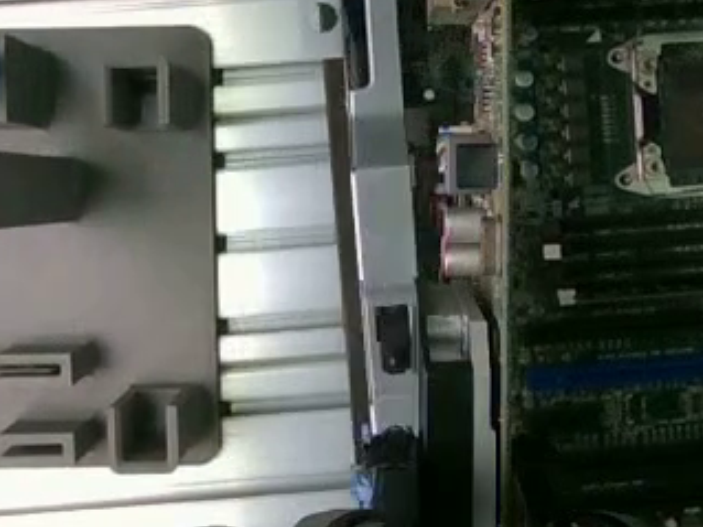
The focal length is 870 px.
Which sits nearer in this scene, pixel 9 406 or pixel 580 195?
pixel 580 195

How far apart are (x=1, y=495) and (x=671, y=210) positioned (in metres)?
0.348

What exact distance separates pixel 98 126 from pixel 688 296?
0.287m

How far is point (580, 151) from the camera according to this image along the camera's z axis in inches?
15.06

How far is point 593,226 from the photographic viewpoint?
0.390m

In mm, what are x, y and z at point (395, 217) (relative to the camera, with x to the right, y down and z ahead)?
(13, -13, 248)

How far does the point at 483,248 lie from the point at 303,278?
272 millimetres

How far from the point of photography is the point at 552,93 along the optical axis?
1.268 ft

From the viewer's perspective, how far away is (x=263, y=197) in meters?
0.419

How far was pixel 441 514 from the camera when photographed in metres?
0.143

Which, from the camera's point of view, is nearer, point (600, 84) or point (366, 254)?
point (366, 254)

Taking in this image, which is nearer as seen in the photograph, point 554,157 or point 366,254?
point 366,254

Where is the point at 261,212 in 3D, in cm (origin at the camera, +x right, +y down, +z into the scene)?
(-4.3, -2.5, 42.0)

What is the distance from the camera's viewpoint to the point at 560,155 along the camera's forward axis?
389 millimetres

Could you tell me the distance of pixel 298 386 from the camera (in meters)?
0.426

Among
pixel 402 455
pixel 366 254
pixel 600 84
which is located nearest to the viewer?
pixel 402 455

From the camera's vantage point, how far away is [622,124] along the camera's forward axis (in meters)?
0.386

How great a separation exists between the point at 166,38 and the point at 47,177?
0.087m

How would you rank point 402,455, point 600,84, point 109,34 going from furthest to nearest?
point 109,34 > point 600,84 > point 402,455

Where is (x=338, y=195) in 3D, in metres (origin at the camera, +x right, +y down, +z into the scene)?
(-0.006, -0.032, 0.400)

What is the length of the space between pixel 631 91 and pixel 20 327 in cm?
30.6

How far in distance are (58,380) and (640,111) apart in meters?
0.288

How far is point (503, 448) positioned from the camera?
5.58 inches
